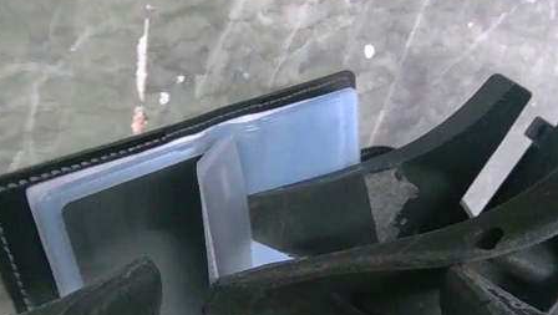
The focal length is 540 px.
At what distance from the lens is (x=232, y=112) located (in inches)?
8.08

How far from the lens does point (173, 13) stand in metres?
0.183

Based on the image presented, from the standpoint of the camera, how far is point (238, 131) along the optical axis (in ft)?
0.675

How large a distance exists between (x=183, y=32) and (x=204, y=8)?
1.2 centimetres

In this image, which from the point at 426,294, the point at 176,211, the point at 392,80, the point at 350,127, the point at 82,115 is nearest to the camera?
the point at 426,294

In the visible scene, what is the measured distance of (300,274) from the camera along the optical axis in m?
0.146

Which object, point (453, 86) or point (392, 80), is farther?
point (453, 86)

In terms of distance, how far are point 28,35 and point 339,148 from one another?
134mm

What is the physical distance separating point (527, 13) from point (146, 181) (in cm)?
30.8

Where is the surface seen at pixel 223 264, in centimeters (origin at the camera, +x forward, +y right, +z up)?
(20.3, -2.1, -4.1)

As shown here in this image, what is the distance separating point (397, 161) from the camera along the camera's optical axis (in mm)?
205

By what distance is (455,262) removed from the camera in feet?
0.446

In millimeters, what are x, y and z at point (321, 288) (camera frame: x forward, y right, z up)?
(147, 12, -36)

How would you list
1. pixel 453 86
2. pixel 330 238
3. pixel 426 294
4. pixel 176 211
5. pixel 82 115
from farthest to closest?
pixel 453 86 → pixel 330 238 → pixel 176 211 → pixel 82 115 → pixel 426 294

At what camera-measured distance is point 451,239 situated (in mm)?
142

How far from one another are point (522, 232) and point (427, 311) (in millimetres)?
35

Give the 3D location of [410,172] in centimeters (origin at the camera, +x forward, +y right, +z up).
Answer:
(20.5, 5.1, -0.6)

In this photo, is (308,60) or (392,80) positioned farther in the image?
(392,80)

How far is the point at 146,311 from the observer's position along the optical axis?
137mm

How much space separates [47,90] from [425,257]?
0.116 m

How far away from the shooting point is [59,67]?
0.162 m

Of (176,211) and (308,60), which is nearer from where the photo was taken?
(176,211)

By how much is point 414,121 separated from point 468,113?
0.092m
